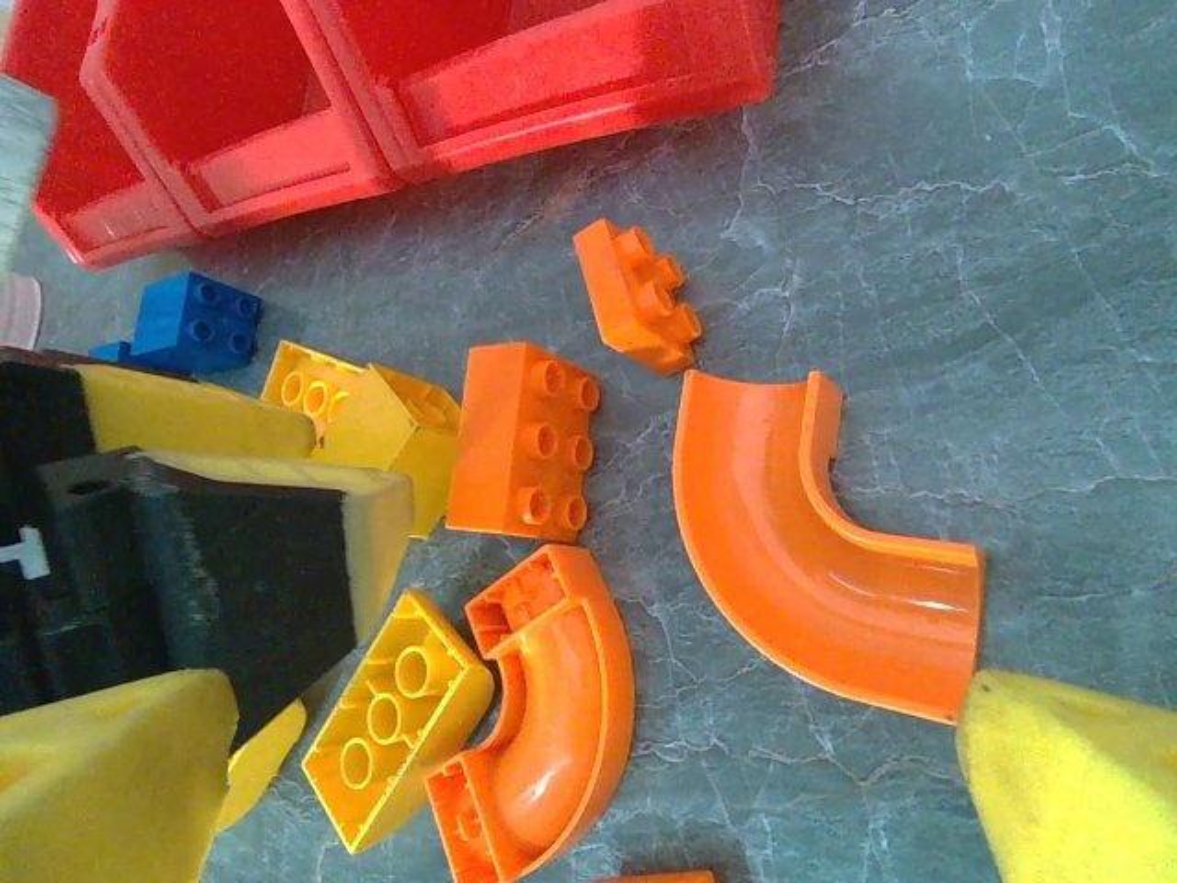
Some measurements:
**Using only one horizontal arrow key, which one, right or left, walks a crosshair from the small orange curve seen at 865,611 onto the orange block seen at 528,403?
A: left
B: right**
A

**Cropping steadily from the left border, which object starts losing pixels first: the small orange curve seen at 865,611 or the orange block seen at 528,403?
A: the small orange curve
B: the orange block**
B

